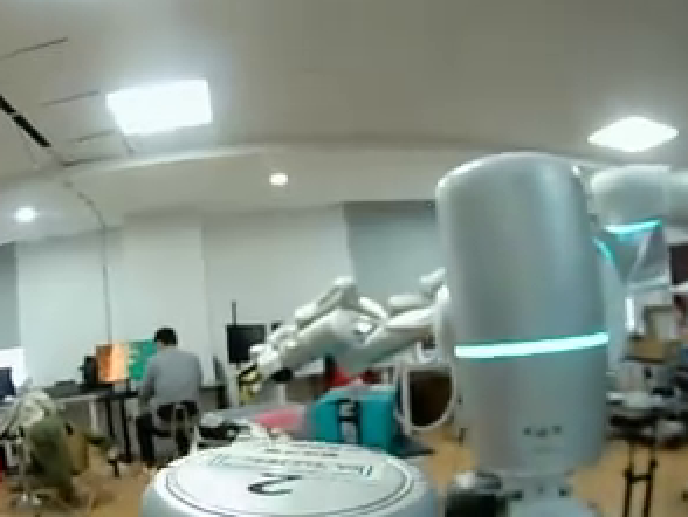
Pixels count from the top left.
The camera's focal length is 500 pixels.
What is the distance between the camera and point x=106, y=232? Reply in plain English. 15.1 ft from the camera.
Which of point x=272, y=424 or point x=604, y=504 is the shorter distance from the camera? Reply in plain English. That's point x=272, y=424.
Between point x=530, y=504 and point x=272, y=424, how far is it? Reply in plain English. Estimated: 4.8 ft.
